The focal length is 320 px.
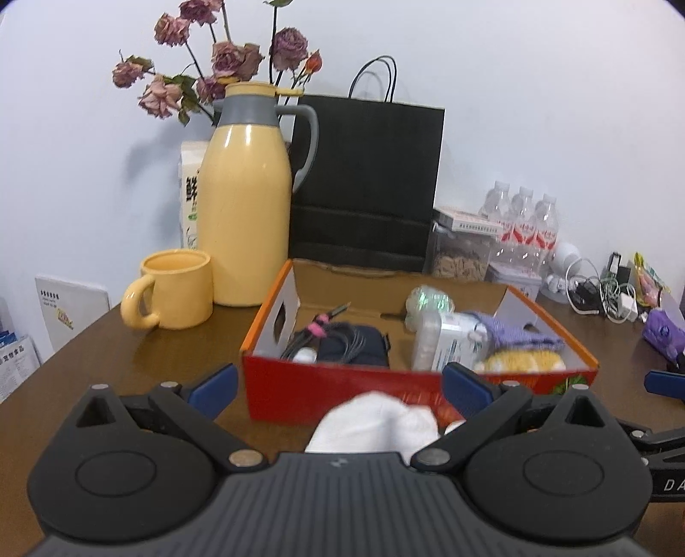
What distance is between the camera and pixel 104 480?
0.040 m

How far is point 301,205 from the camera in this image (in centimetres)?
53.9

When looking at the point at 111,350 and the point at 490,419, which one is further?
the point at 111,350

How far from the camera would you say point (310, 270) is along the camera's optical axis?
42.9cm

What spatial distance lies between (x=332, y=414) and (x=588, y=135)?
0.816m

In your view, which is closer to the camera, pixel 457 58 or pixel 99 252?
pixel 457 58

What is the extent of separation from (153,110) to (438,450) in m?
0.530

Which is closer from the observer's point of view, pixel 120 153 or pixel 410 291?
pixel 410 291

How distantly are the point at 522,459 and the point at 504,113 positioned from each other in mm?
705

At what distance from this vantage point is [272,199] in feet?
1.349

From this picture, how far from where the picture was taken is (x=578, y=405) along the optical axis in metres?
0.073

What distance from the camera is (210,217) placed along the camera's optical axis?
1.297 feet

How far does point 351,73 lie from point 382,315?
0.477 meters

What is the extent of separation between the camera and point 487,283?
1.418ft

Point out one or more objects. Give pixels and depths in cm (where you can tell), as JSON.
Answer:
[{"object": "dark pouch", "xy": [372, 348], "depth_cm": 31.9}, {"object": "coiled cable", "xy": [319, 332]}]

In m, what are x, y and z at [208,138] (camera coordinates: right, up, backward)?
(-0.285, 0.320, -0.600)

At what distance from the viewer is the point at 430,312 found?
32.3 centimetres

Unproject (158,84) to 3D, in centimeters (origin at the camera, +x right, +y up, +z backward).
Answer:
(-27.5, 30.6, -35.5)
